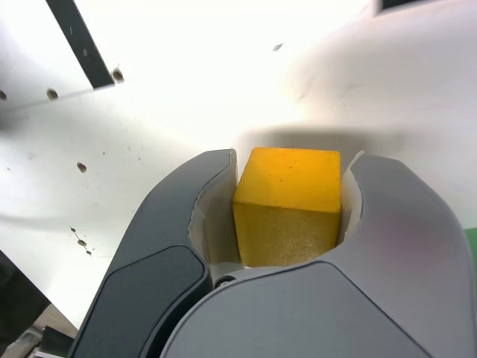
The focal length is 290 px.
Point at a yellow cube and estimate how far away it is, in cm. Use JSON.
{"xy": [287, 204], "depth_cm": 10.6}
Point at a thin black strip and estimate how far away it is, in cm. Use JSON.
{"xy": [98, 77], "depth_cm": 20.5}
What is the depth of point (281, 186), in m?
0.12
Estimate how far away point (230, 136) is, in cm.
20.7
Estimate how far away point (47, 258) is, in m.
0.38
